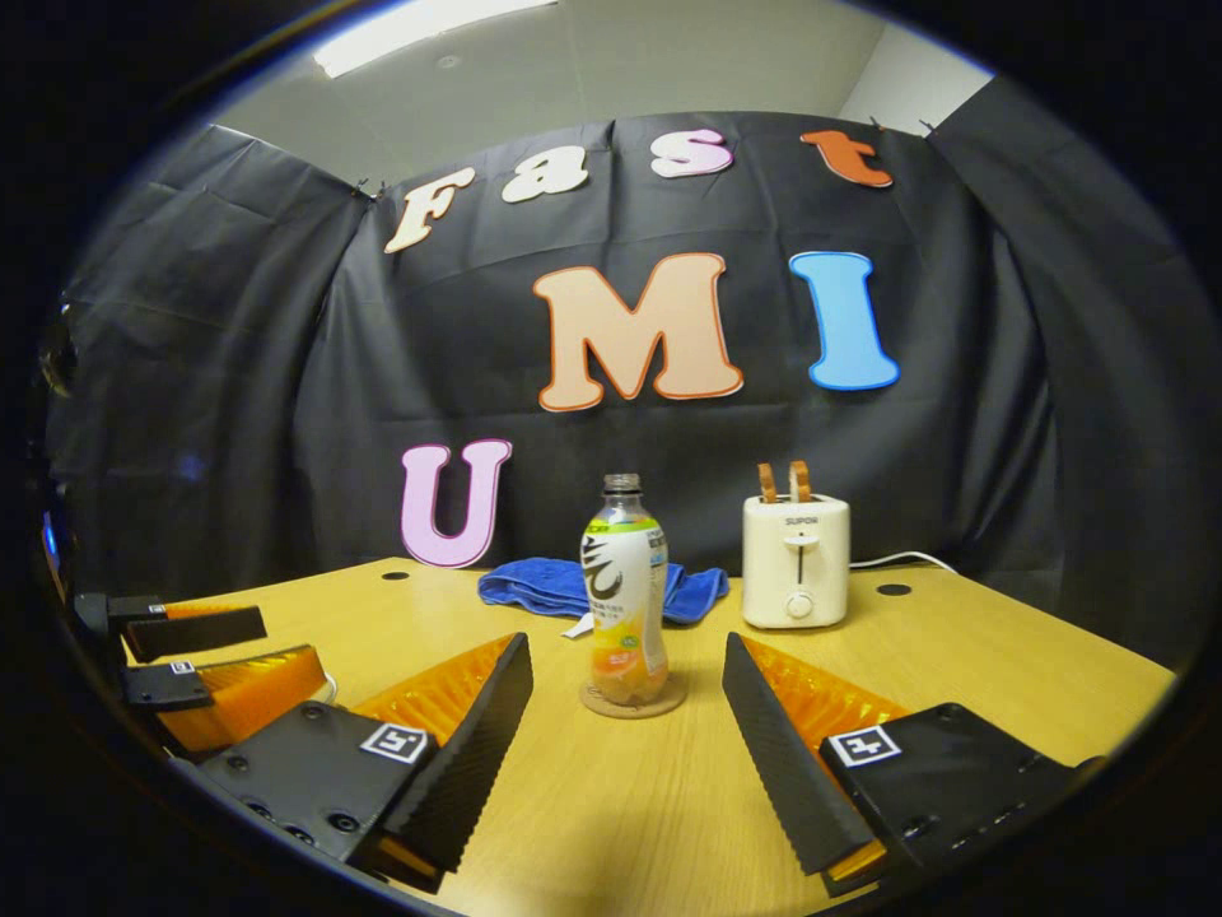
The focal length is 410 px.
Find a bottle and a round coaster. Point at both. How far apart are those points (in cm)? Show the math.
Bottle: at (621, 549), depth: about 27.3 cm
Round coaster: at (628, 711), depth: about 28.6 cm
Difference across the image: about 16.8 cm
Depth difference = 28.6 - 27.3 = 1.3 cm
Straight-line distance = sqrt(difference across the image^2 + depth difference^2) = sqrt(16.8^2 + 1.3^2) = 16.9 cm
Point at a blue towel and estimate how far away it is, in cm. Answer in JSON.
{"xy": [537, 583], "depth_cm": 57.1}
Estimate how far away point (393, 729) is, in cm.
6.5
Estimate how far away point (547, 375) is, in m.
0.759
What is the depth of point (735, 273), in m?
0.656
